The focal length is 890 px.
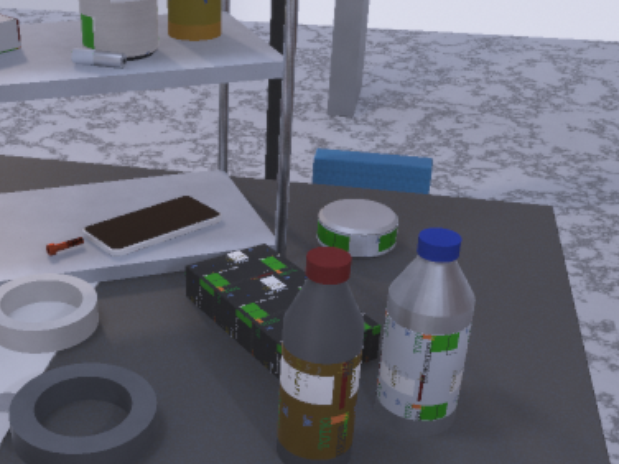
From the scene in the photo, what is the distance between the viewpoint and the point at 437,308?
656mm

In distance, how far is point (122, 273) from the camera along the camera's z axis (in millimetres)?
886

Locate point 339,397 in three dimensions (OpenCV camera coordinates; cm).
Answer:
(2.1, 11.6, 62.6)

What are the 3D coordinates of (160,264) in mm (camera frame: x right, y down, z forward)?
(-151, 32, 898)

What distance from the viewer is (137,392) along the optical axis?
2.260 feet

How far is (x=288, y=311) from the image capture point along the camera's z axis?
62.1 cm

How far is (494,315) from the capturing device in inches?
34.43

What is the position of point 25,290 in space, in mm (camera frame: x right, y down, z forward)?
(-270, 55, 826)

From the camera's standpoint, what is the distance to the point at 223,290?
2.677 ft

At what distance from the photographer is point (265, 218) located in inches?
40.88

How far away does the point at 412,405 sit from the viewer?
0.692m

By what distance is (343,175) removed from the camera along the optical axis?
2.902 m
